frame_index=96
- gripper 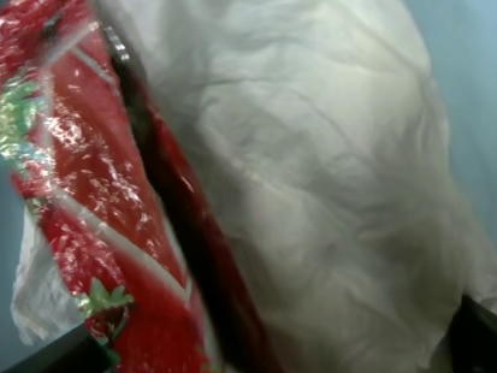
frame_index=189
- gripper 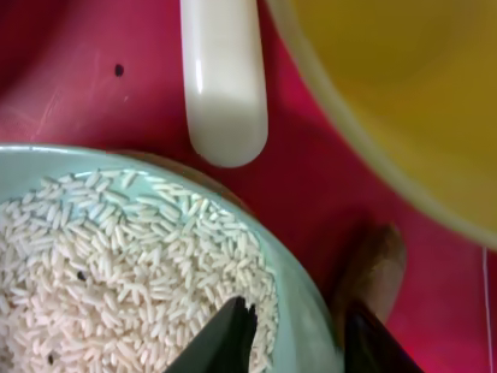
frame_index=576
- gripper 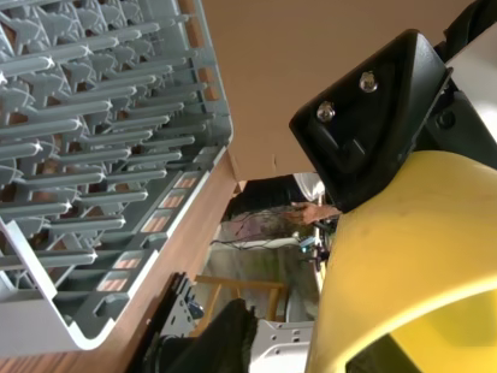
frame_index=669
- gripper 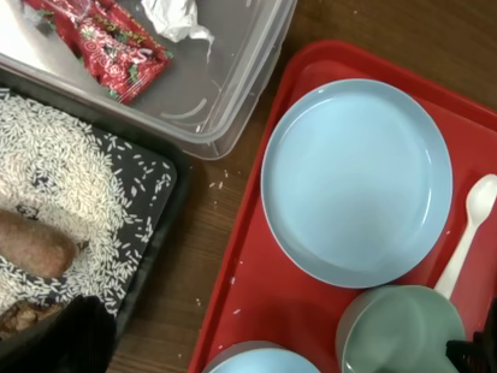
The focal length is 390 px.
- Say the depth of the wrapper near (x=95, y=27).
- 30.0cm
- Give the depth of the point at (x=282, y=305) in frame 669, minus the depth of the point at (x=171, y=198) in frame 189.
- 23.1cm
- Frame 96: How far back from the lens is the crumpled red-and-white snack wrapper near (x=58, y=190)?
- 7.0cm
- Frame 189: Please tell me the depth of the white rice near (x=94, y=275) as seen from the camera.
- 11.7cm
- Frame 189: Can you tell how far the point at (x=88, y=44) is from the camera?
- 11.0cm
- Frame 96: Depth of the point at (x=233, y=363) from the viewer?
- 8.5cm
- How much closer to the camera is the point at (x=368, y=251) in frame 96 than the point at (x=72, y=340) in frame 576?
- 23.0cm
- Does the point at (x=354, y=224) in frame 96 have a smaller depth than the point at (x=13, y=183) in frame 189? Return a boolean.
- true
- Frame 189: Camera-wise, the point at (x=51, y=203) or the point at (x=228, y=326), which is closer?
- the point at (x=228, y=326)
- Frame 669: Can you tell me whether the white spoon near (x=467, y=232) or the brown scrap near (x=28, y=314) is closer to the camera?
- the brown scrap
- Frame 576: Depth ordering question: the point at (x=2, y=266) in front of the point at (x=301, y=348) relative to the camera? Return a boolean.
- true
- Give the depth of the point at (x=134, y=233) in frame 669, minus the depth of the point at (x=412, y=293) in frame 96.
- 24.0cm
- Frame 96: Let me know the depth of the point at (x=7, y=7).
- 7.9cm
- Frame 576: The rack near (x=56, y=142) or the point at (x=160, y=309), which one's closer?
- the rack near (x=56, y=142)
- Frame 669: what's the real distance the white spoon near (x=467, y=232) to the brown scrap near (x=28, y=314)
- 38.5cm
